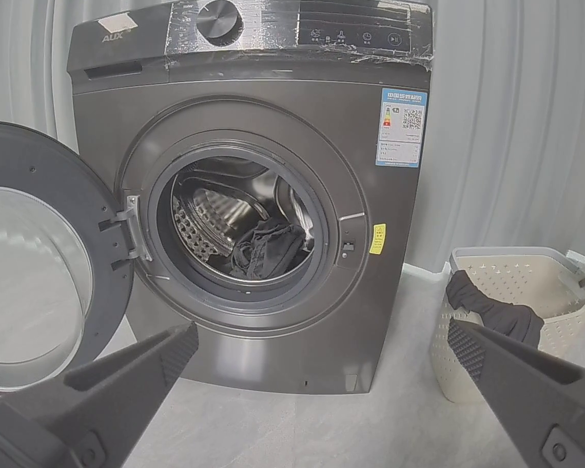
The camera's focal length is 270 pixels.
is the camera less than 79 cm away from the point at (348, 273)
Yep.

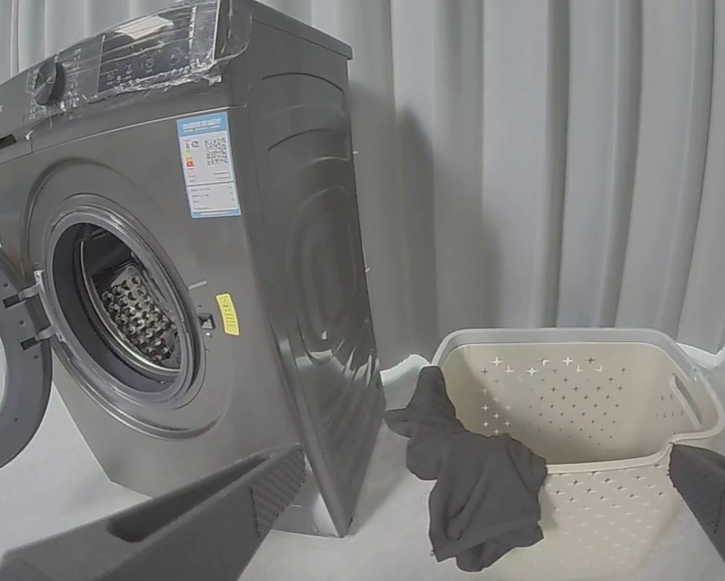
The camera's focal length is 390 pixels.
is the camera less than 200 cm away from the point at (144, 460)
Yep.

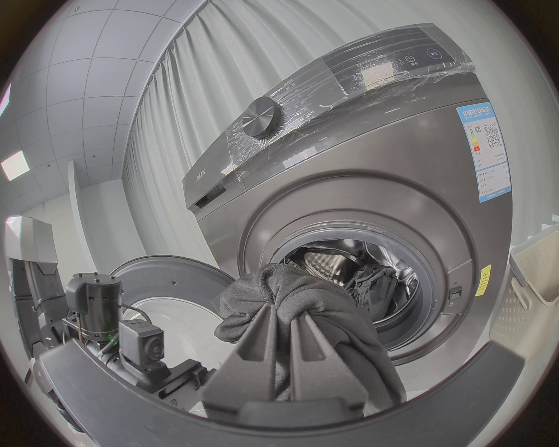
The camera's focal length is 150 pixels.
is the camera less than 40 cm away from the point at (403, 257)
Yep.

